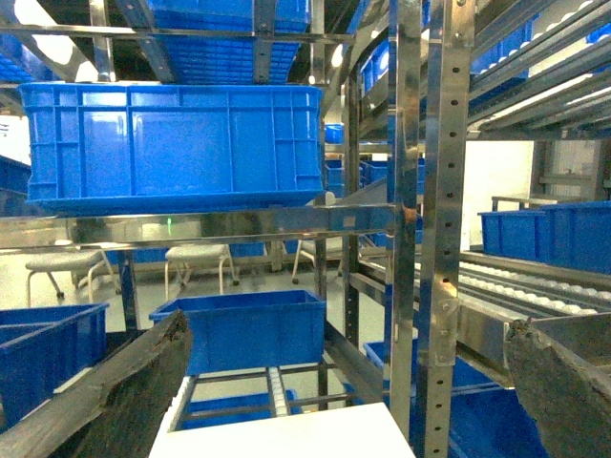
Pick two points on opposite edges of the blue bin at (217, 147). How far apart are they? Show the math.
Real span ≈ 40.0 cm
Edge pixels: (31, 149), (318, 146)
Span in pixels = √((318 - 31)² + (149 - 146)²) = 287 px
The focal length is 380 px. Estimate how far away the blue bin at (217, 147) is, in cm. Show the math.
Depth = focal length · real span / span in pixels = 380 · 40.0 / 287 = 53.0 cm
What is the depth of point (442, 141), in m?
0.631
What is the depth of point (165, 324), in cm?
8.9
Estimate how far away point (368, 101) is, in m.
1.224
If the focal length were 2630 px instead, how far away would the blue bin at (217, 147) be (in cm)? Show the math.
Depth = focal length · real span / span in pixels = 2630 · 40.0 / 287 = 366.6 cm
